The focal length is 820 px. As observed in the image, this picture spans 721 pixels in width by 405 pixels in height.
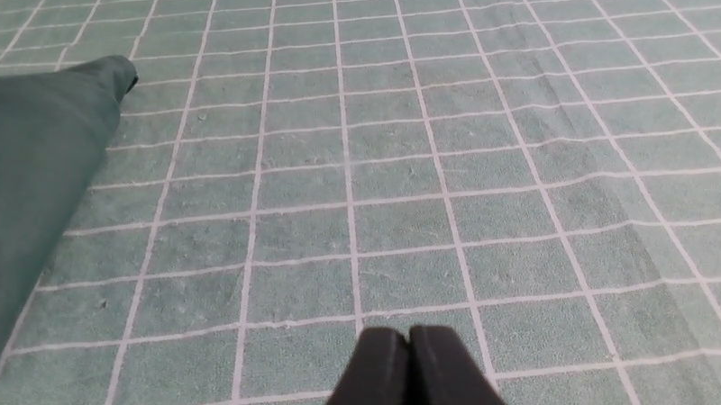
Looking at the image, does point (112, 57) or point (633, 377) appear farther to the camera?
point (112, 57)

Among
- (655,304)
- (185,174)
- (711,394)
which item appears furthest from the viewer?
(185,174)

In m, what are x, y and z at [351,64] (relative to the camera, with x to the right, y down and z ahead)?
(-0.006, -0.095, 0.557)

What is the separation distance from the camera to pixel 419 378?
0.098 metres

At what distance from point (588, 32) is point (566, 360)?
0.319m

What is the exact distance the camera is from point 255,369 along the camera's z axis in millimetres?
334

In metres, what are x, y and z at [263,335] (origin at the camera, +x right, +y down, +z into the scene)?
(-0.041, 0.056, 0.349)

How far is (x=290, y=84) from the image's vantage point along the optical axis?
539mm

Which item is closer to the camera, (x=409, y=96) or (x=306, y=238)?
(x=306, y=238)

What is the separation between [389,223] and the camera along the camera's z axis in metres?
0.405

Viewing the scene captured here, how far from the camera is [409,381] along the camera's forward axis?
0.322 ft

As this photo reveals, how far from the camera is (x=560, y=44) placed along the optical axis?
21.96 inches

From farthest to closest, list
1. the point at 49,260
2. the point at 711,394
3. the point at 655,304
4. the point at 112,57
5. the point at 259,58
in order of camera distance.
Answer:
the point at 259,58
the point at 112,57
the point at 49,260
the point at 655,304
the point at 711,394

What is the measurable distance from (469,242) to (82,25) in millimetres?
404

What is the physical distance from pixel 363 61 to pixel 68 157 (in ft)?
0.720

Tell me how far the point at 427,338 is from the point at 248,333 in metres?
0.249

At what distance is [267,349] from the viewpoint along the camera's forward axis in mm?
342

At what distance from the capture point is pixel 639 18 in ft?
1.915

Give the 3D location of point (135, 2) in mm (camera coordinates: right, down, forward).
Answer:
(-186, -167, 680)

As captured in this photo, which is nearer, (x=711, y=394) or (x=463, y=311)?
(x=711, y=394)

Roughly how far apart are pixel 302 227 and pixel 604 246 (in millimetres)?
145

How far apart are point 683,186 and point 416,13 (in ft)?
0.924

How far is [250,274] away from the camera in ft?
1.252
